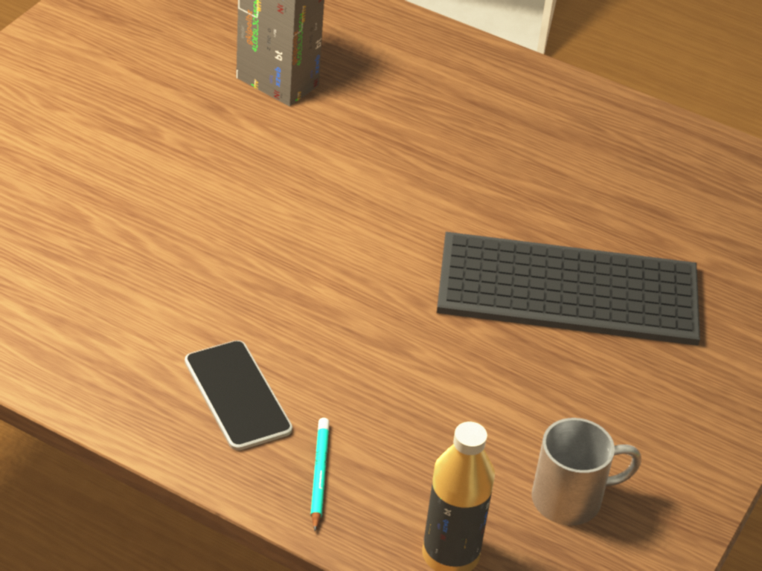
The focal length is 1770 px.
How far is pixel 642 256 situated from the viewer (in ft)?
6.915

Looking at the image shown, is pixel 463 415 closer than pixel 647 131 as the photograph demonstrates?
Yes

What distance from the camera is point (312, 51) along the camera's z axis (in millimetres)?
2264

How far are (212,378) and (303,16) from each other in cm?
52.6

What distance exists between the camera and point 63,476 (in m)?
2.828

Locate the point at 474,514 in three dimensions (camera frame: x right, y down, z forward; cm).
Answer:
(9.0, 22.0, 170.1)

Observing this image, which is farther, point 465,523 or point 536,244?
point 536,244

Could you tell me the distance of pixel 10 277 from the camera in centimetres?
202.0

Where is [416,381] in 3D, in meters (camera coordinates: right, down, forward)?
(0.039, 0.105, 1.952)

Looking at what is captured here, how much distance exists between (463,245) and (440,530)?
1.541 ft

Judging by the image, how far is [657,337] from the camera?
2020 millimetres

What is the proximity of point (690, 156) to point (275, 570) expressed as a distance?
3.085 feet

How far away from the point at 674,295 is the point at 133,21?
2.747ft

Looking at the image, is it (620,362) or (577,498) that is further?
(620,362)

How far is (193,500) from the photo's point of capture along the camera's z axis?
1808mm

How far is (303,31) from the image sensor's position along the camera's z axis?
2.221 meters

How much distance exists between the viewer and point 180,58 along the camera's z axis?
2.341m
